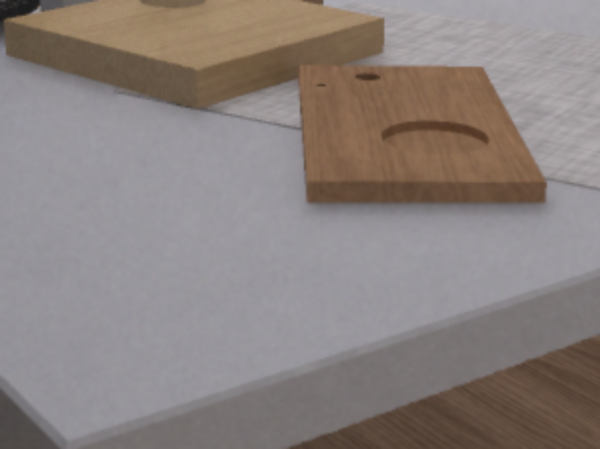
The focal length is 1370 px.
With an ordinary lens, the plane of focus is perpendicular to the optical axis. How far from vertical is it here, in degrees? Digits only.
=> 22
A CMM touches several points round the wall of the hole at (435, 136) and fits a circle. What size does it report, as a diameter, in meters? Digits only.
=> 0.05
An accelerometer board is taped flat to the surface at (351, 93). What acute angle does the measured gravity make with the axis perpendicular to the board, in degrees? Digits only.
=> 0
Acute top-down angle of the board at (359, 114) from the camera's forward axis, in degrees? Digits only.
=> 1
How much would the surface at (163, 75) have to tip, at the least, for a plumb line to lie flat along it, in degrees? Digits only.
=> 0
